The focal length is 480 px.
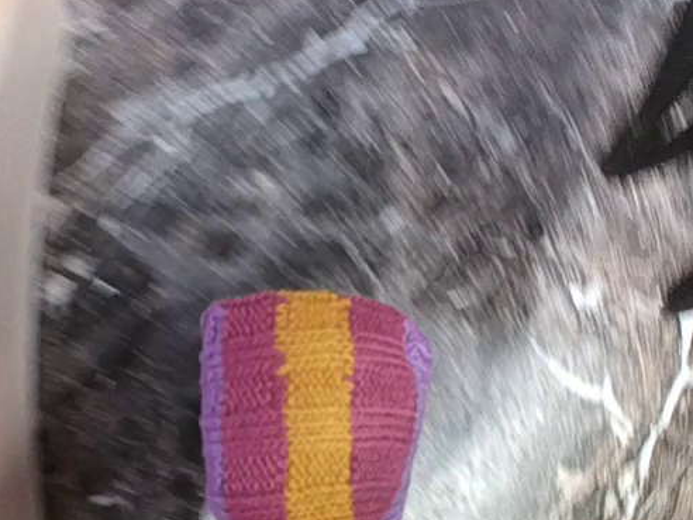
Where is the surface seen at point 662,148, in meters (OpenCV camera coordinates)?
(0.103, -0.036, 0.131)

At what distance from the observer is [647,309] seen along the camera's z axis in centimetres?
20.1

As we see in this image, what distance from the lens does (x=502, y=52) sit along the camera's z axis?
0.732 feet

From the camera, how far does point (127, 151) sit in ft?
0.60

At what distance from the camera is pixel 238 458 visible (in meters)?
0.07

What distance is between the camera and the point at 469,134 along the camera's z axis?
0.678ft

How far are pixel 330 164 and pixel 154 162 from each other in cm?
7.2

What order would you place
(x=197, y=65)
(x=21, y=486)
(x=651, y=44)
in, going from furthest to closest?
(x=651, y=44) → (x=197, y=65) → (x=21, y=486)

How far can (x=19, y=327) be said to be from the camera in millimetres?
148

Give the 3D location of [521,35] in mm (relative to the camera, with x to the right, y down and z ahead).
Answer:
(95, -119, 229)

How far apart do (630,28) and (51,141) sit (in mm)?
331

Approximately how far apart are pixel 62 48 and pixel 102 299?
0.13 meters

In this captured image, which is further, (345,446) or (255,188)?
(255,188)

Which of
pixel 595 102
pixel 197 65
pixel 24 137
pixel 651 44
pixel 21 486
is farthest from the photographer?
pixel 651 44

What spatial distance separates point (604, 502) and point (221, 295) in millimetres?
187

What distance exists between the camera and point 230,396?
0.07 meters

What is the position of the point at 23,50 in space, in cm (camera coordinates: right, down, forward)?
(-12.5, -8.5, 14.8)

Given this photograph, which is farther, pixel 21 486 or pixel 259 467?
pixel 21 486

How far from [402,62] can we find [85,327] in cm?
17.8

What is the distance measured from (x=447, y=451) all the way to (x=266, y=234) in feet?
0.35

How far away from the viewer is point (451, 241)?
193 mm

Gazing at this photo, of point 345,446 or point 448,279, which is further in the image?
point 448,279

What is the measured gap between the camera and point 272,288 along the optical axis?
17.7 centimetres
